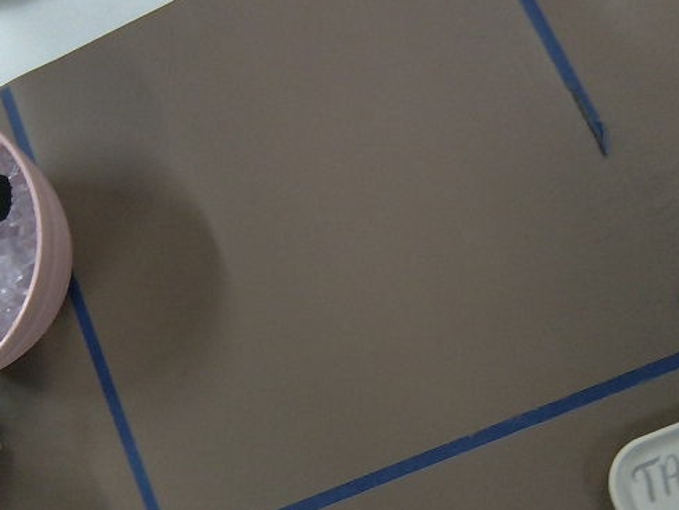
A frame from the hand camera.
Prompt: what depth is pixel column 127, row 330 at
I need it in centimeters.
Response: Depth: 48.8 centimeters.

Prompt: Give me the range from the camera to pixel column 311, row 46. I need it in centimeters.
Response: Looks like 50.0 centimeters.

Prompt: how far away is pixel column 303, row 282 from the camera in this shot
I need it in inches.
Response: About 18.6 inches from the camera.

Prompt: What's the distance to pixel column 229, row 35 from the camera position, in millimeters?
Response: It's roughly 513 millimeters from the lens.

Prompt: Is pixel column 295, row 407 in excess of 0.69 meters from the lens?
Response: no

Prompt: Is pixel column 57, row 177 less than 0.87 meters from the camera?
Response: yes

